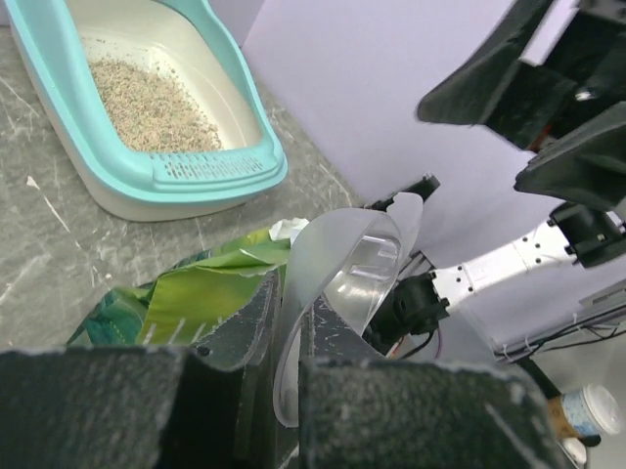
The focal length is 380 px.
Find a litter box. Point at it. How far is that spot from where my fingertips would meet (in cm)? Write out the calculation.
Where the fingertips would meet: at (296, 282), depth ≈ 14.9 cm
Litter box: at (174, 38), depth ≈ 76.1 cm
Ahead = object depth - fingertip depth = 76.1 - 14.9 = 61.2 cm
Right of the fingertips ≈ -26.9 cm
Down from the fingertips ≈ -41.6 cm
Distance = sqrt(ahead^2 + right^2 + down^2) = sqrt(61.2^2 + (-26.9)^2 + (-41.6)^2) = 78.7 cm
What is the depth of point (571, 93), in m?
0.239
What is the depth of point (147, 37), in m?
0.757
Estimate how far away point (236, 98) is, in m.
0.713
